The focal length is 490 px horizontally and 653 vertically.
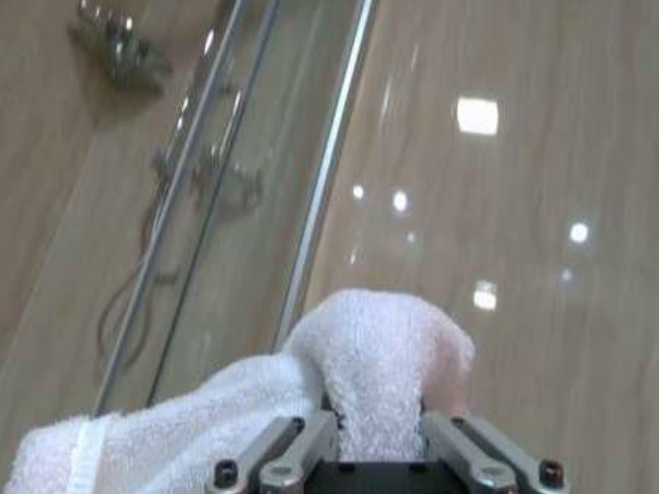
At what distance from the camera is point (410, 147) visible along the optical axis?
130.3 centimetres

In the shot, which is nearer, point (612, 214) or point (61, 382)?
point (612, 214)

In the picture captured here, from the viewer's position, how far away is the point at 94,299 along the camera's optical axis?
143.6 cm

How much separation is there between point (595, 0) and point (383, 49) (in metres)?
0.58

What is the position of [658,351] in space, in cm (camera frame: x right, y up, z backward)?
(68.5, -16.2, -97.4)

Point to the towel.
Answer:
(385, 336)

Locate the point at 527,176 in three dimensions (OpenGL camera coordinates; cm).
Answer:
(49.2, 13.2, -118.0)

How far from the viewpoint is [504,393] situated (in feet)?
3.40

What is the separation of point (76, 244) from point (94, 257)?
8.8cm

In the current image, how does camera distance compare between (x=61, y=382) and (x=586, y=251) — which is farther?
(x=61, y=382)

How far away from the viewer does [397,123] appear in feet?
4.39

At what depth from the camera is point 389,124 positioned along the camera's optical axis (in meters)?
1.34

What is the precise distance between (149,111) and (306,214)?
27.45 inches

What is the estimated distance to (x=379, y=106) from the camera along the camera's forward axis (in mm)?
1371

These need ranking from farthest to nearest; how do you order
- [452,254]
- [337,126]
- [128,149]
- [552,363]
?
[128,149]
[337,126]
[452,254]
[552,363]

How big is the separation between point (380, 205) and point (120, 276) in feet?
2.55

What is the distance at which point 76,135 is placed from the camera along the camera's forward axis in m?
1.60

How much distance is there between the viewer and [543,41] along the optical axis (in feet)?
4.20
